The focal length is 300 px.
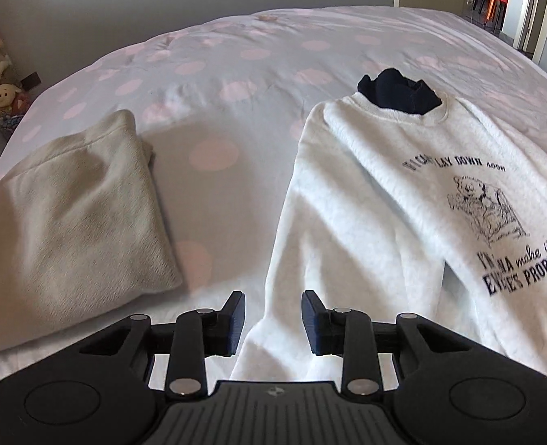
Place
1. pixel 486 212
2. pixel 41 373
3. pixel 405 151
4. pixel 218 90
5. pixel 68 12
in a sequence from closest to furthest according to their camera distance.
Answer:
pixel 41 373 < pixel 486 212 < pixel 405 151 < pixel 218 90 < pixel 68 12

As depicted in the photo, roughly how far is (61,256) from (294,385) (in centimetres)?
31.1

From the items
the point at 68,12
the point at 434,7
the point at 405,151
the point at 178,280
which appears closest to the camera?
the point at 178,280

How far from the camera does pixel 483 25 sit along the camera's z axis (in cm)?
223.0

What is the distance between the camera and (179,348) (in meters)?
0.08

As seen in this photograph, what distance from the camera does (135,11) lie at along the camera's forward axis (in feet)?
3.96

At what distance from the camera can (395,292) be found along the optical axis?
0.28 metres

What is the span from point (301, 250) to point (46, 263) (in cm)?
28.2

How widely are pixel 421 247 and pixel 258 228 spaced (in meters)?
0.18

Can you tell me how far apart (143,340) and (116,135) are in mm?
373

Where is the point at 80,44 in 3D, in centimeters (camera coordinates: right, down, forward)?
(-108.4, -100.6, 122.9)

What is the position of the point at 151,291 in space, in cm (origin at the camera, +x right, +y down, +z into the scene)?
(-11.9, 6.7, 27.2)

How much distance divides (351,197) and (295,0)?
163.6 cm

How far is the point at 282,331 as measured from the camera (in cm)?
26.7

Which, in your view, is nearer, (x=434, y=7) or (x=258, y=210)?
(x=258, y=210)

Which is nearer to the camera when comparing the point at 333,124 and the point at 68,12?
the point at 333,124

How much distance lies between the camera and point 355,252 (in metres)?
0.30

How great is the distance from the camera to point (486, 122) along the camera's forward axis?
399mm

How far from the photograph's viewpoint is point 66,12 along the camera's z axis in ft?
3.43

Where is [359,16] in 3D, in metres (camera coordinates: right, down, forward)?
(0.282, -0.676, 0.795)

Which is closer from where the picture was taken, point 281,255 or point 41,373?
point 41,373

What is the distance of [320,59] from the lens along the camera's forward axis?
0.59 m

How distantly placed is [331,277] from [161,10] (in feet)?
5.49
